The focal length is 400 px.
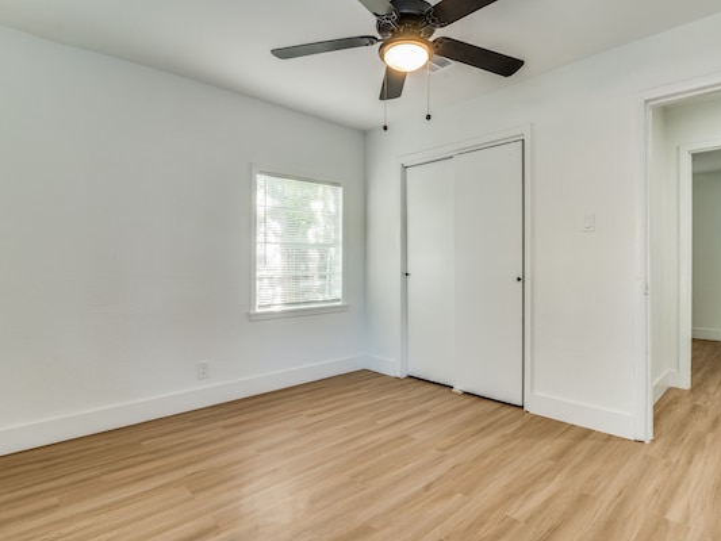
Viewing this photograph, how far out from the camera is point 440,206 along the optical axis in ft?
12.5

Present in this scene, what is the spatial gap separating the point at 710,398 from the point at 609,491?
6.97ft

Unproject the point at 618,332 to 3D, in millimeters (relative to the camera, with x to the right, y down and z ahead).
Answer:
(1748, 415, 2585)

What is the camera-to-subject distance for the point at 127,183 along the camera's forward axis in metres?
3.02

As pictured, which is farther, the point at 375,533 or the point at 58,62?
the point at 58,62

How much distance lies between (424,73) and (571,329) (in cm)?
220

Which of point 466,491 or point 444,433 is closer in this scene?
point 466,491

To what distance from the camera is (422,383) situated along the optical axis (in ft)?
12.8

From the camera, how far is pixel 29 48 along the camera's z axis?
2687 millimetres

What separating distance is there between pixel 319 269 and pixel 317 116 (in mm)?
1526

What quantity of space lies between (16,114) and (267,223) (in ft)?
5.78

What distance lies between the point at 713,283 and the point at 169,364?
23.5 feet

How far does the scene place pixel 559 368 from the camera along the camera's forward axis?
9.48 feet

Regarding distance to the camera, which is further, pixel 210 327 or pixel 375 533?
pixel 210 327

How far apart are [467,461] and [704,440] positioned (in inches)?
63.6

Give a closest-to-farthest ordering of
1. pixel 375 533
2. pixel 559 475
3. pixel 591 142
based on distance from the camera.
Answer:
1. pixel 375 533
2. pixel 559 475
3. pixel 591 142

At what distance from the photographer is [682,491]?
1.93m

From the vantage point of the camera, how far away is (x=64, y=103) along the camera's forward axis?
2.80 metres

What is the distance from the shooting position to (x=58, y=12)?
2435mm

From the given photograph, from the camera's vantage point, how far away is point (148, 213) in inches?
122

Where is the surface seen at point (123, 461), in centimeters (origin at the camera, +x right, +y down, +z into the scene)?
(-139, 113, 248)

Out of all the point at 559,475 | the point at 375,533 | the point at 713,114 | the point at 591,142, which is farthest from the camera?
the point at 713,114

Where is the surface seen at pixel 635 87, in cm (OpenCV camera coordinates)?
(180, -120, 249)
